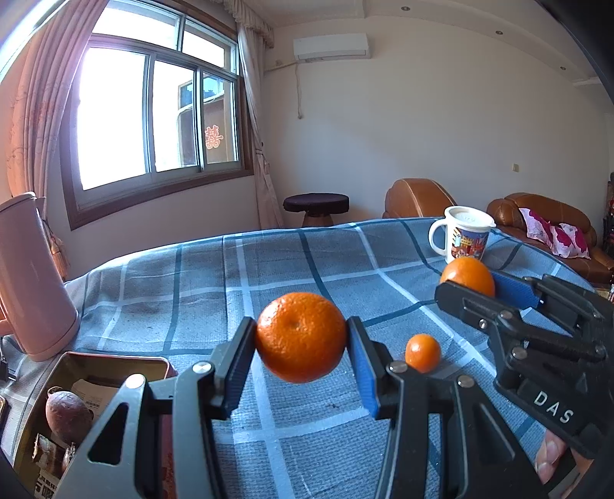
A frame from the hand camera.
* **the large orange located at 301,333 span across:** 4 cm.
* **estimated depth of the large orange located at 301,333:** 10 cm.
